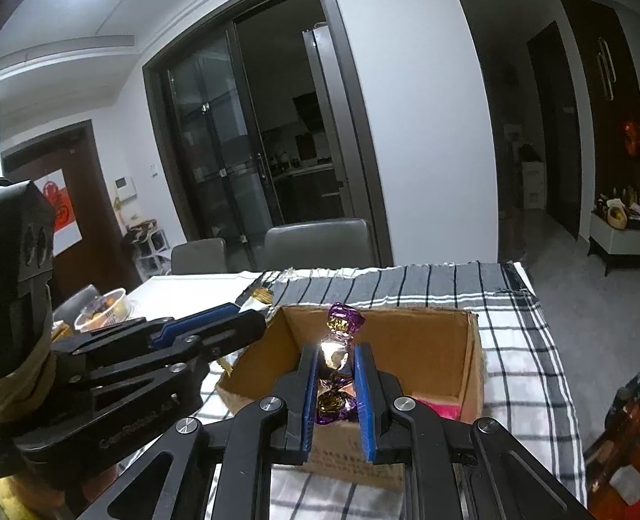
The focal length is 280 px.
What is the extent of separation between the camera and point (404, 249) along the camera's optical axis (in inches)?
57.59

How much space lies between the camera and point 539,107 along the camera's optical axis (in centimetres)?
206.5

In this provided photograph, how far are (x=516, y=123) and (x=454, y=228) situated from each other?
264.0 centimetres

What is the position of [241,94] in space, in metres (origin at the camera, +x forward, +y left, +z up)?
(1.452, 0.493, 1.022)

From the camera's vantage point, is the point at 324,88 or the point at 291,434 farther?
the point at 324,88

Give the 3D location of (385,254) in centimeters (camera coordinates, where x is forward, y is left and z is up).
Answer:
(152.2, -36.5, 3.0)

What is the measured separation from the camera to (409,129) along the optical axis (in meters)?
1.167

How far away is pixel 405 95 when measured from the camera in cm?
109.6

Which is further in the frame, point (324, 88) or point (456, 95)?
point (324, 88)

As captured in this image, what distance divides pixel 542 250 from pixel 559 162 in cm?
114.1

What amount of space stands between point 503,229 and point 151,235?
2.845 metres

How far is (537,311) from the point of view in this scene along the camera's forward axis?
0.384 meters

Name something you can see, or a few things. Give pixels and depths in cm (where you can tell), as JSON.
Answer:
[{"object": "box", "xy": [436, 407]}, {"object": "plastic food container", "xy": [106, 313], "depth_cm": 75.2}]

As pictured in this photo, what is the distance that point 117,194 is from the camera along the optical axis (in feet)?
6.346

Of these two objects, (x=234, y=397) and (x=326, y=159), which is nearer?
(x=234, y=397)

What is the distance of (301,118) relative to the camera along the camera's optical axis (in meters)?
3.442

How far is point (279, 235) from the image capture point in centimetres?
87.5

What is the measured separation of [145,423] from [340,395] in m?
0.078
